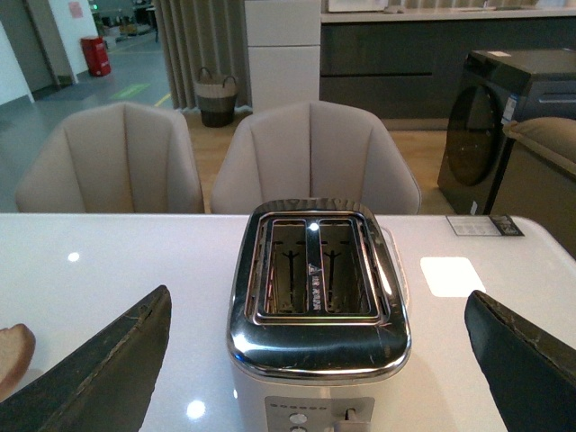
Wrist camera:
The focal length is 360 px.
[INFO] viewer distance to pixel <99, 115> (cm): 91.6
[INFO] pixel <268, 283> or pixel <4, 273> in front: pixel <268, 283>
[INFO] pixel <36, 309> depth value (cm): 55.7
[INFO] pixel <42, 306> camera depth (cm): 56.3
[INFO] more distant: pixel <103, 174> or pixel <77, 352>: pixel <103, 174>
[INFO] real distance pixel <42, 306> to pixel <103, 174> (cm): 47.5
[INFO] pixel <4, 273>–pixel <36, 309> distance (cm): 14.1
